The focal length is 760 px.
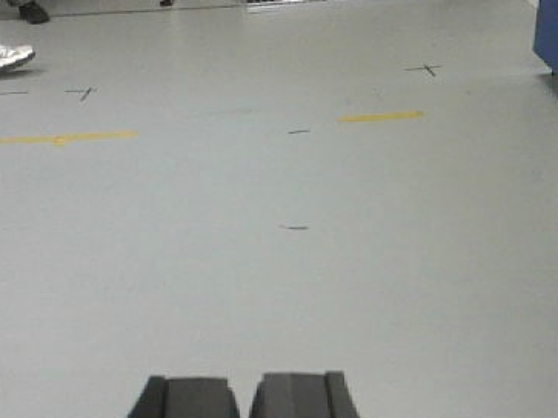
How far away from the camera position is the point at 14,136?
2.537m

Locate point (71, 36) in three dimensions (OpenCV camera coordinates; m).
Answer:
(-0.968, -0.806, 3.544)

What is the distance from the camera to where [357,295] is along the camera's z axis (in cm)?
164.2

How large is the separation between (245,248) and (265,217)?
0.159 m

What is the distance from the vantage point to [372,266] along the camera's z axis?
5.700 feet

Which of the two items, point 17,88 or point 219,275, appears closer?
point 219,275

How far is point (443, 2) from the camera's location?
3.637 meters

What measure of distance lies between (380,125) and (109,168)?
860mm

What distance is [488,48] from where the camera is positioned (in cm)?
303.8

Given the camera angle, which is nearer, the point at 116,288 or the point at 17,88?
the point at 116,288

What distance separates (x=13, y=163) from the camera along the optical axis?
233.5cm

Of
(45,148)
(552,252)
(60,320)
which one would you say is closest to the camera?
(60,320)

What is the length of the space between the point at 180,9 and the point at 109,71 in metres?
0.901

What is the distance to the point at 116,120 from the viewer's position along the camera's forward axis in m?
2.595

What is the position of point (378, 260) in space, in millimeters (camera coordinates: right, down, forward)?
(230, 119, 1762)

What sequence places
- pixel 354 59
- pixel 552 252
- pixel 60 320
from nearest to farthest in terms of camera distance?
1. pixel 60 320
2. pixel 552 252
3. pixel 354 59

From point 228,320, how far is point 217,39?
202.9cm

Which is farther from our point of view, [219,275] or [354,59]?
[354,59]

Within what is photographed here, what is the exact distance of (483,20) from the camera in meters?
3.353

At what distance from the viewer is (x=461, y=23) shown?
3.326 meters

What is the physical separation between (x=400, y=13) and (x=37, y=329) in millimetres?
2485

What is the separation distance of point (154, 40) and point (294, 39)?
2.057 feet

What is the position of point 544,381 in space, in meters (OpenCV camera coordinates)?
(0.478, 0.313, 1.391)
